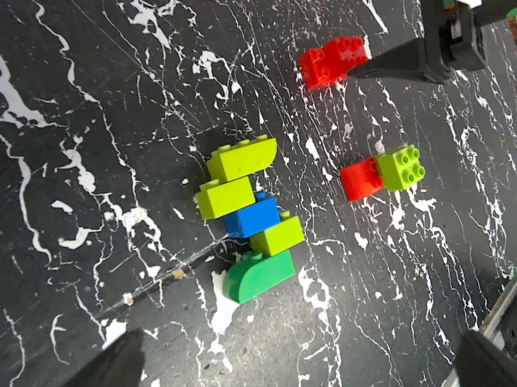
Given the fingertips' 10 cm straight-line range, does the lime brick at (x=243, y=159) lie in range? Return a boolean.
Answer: false
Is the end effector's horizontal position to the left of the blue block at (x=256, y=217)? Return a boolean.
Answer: false
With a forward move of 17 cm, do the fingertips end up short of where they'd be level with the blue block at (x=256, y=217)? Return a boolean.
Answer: false
